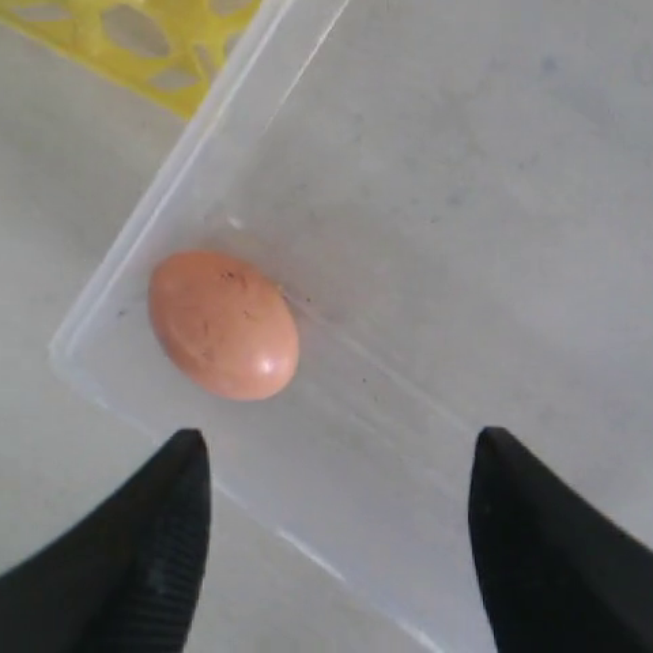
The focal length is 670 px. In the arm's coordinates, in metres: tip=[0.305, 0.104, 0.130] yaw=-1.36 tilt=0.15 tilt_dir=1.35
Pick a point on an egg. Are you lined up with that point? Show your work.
Egg: at (222, 324)
Spot straight below the gripper: (387, 276)
Error right in the image: about -0.048 m
Error up in the image: about -0.004 m
Image right, in the arm's axes = (cos(yaw), sin(yaw)) = (cos(-1.36), sin(-1.36)) = (0.209, -0.978)
Image up, in the arm's axes = (-sin(yaw), cos(yaw)) = (0.978, 0.209)
Move = error right * image right + error up * image up = -0.048 * (0.209, -0.978) + (-0.004) * (0.978, 0.209) = (-0.014, 0.046) m
New position = tip + move = (0.305, 0.104) + (-0.014, 0.046) = (0.291, 0.150) m
Length of the move = sqrt((-0.014)^2 + 0.046^2) = 0.048 m
Lined up (within 0.02 m)? 0.048 >= 0.02, so no
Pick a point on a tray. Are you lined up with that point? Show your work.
Tray: at (169, 34)
Spot straight below the gripper: (387, 276)
Error right in the image: about -0.081 m
Error up in the image: about 0.083 m
Image right, in the arm's axes = (cos(yaw), sin(yaw)) = (cos(-1.36), sin(-1.36)) = (0.209, -0.978)
Image up, in the arm's axes = (-sin(yaw), cos(yaw)) = (0.978, 0.209)
Move = error right * image right + error up * image up = -0.081 * (0.209, -0.978) + 0.083 * (0.978, 0.209) = (0.064, 0.097) m
New position = tip + move = (0.305, 0.104) + (0.064, 0.097) = (0.369, 0.201) m
Length of the move = sqrt(0.064^2 + 0.097^2) = 0.116 m
Lined up (within 0.02 m)? 0.116 >= 0.02, so no
